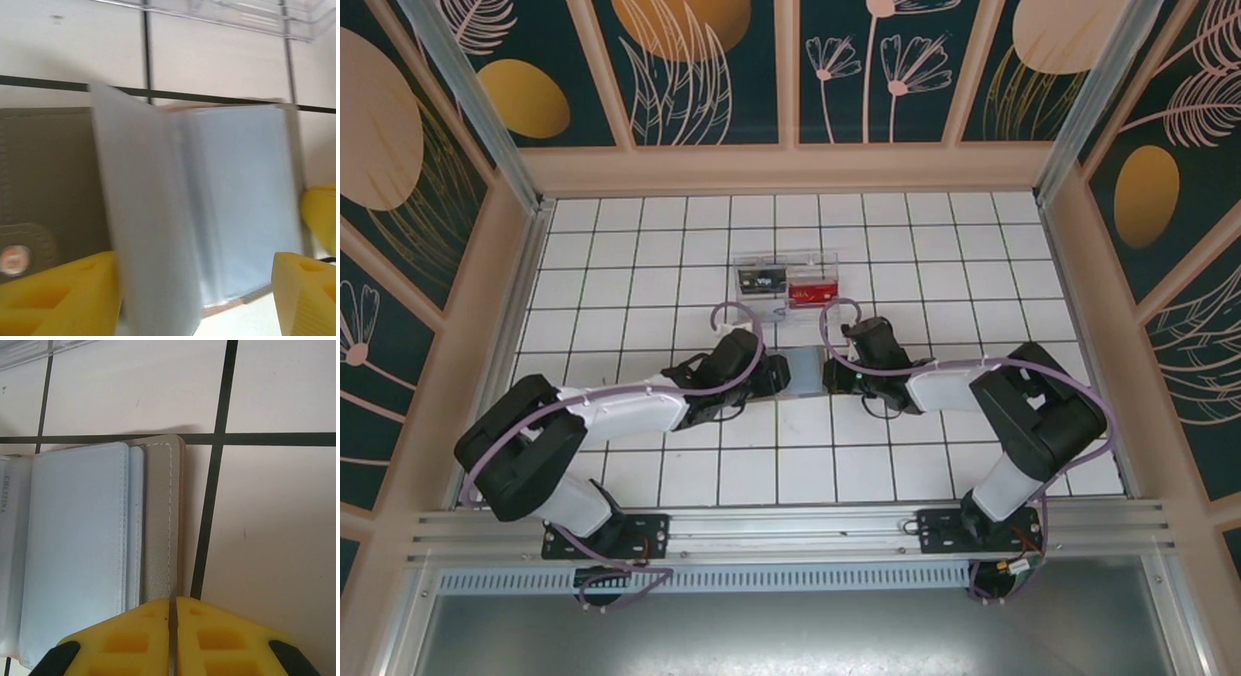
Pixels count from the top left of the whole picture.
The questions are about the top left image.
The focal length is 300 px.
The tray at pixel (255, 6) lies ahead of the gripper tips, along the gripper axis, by 14.1 centimeters.
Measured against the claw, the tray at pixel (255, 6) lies right.
